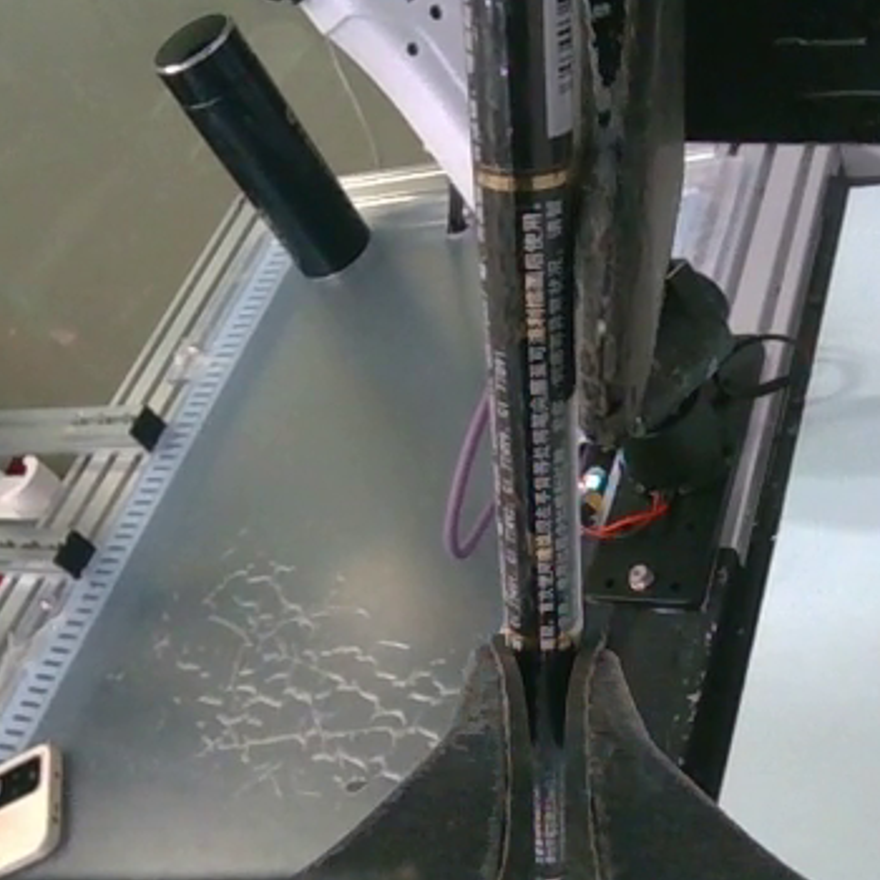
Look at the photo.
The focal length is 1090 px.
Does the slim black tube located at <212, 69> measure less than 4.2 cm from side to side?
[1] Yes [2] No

2

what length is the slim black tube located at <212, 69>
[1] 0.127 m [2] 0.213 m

2

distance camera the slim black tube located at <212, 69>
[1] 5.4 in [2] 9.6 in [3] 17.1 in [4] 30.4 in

4

